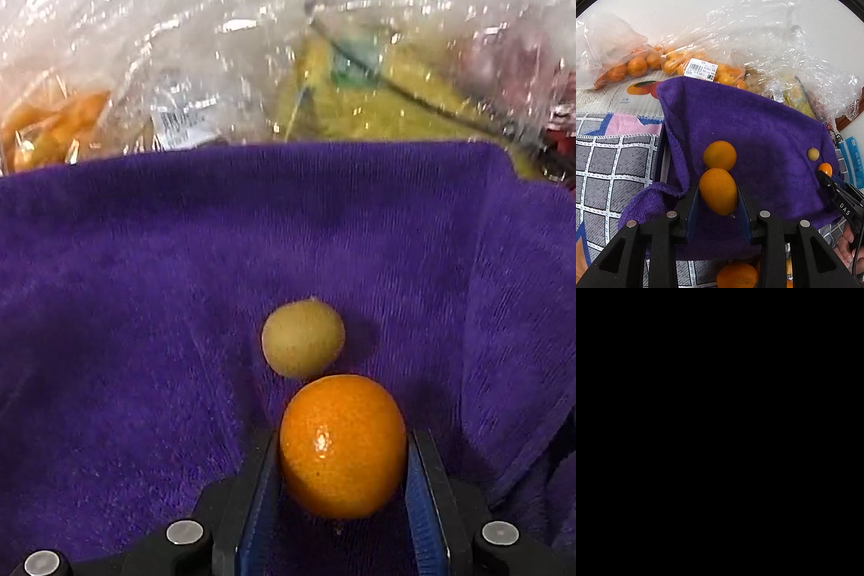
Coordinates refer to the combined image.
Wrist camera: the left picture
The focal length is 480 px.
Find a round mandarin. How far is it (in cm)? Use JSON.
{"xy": [343, 446], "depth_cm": 10.5}
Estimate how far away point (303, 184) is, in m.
0.182
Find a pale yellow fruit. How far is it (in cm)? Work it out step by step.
Position in the image: (303, 337)
Edge pixels: (271, 369), (332, 308)
Size in pixels = sqrt((332 - 271)^2 + (369 - 308)^2) = 86 px
True size: about 2.6 cm
Depth = focal length * true size / size in pixels = 480 * 2.6 / 86 = 14.5 cm
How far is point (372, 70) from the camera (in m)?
0.195
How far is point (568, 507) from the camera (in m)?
0.092
